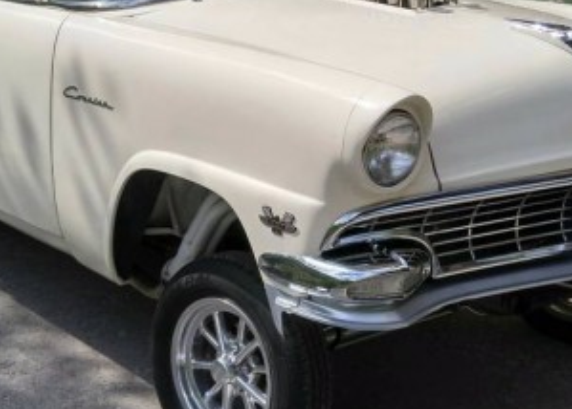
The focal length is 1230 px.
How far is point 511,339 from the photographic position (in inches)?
196

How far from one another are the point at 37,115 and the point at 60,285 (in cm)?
122

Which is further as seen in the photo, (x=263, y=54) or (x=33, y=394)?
(x=33, y=394)

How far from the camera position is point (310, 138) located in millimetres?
3267

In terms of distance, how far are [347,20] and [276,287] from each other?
1049 mm

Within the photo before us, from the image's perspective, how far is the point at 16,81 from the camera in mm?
4422

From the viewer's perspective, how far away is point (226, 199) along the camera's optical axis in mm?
3539

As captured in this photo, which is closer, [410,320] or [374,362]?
[410,320]

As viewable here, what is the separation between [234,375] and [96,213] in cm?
76

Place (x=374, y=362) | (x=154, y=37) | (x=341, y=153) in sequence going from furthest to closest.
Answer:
(x=374, y=362), (x=154, y=37), (x=341, y=153)

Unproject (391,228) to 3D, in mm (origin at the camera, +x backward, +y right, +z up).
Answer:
(-3368, 287, -65)

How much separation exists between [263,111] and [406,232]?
0.52 meters

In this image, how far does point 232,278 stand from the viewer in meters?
3.65

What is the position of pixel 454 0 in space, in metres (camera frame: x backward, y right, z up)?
(-4.30, 0.59, 0.72)

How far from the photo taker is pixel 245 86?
3.49m

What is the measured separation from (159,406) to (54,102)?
1095 millimetres

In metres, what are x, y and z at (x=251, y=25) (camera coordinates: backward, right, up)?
(-3.94, -0.11, 0.57)

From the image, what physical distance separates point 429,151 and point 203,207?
84 cm

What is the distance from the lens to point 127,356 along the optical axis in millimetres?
4702

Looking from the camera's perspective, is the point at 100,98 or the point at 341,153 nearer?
the point at 341,153

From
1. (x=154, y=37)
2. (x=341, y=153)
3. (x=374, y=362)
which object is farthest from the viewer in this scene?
(x=374, y=362)

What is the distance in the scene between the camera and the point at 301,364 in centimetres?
349

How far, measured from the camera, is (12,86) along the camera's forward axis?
4.45 m
